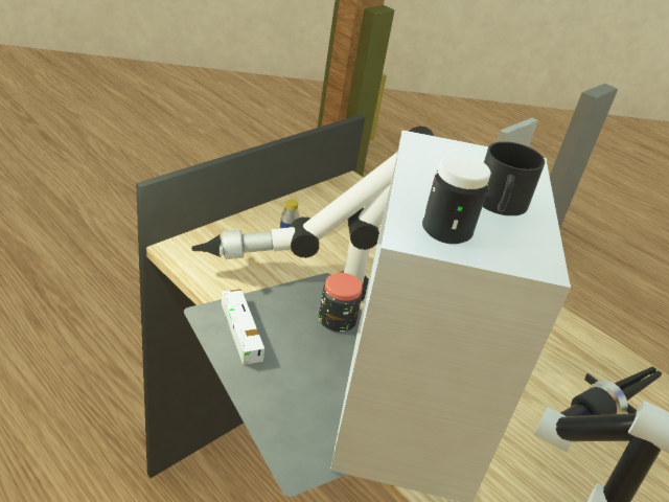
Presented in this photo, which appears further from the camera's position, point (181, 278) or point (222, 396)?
point (222, 396)

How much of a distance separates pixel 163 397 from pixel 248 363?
716mm

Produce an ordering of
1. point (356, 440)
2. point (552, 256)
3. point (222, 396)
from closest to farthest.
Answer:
point (552, 256), point (356, 440), point (222, 396)

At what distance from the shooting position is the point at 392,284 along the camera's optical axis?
3.032 ft

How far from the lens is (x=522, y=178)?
96.2cm

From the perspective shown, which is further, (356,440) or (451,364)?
(356,440)

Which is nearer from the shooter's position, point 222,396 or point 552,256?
point 552,256

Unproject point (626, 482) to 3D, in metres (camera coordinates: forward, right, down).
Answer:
(1.044, 0.438, 0.347)

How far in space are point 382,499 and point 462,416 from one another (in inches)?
49.90

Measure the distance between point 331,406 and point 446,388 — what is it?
13.15 inches

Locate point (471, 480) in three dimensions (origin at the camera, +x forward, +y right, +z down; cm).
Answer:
(113.1, 22.5, 37.7)

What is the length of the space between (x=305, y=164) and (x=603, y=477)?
3.408ft

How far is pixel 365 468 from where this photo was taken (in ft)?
3.801

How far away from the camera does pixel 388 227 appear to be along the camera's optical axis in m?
0.933

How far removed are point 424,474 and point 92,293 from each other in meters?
1.982

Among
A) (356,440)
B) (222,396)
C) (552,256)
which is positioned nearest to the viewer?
(552,256)

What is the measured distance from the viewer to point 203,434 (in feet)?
7.237

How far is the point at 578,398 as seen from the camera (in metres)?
1.222

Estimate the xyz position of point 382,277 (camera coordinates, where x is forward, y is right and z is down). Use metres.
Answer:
(0.920, 0.064, 0.036)

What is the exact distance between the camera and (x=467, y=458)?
110.2 cm

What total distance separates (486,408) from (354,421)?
0.685ft

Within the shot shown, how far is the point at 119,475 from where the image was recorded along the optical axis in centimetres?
211.8

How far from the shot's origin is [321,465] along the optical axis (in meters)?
1.183
